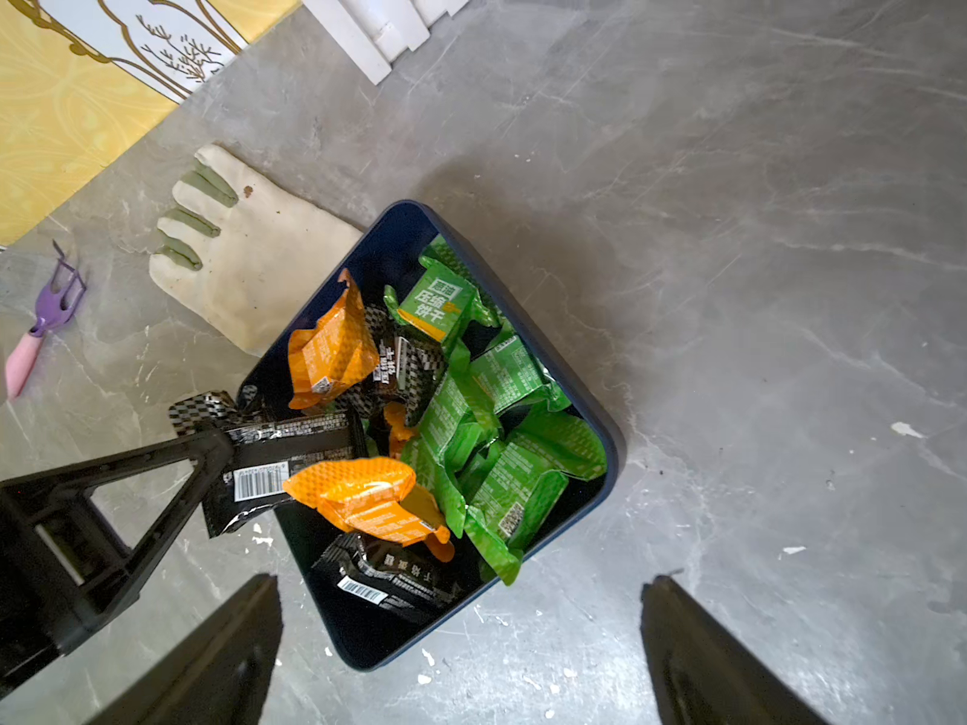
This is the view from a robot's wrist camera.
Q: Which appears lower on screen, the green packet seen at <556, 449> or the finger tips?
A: the finger tips
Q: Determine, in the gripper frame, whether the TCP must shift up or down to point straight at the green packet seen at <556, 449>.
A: down
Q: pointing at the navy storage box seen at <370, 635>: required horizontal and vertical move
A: 5 centimeters to the left and 15 centimeters down
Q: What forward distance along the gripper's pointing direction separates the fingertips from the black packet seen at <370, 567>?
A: 9 centimeters
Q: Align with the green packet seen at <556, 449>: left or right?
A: right
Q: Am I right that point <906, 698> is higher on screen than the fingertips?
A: no
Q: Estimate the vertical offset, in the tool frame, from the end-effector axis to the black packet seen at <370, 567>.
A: 10 centimeters down
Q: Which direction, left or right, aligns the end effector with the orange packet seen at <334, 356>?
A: left
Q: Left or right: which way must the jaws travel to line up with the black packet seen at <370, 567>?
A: left
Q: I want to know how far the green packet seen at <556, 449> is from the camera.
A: 21 centimeters
